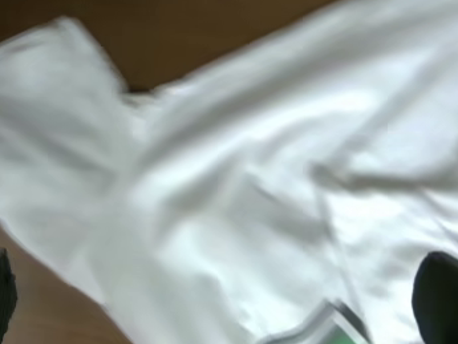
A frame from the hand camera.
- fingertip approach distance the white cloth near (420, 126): 17.2 cm
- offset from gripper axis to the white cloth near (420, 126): right 12.9 cm; down 4.9 cm
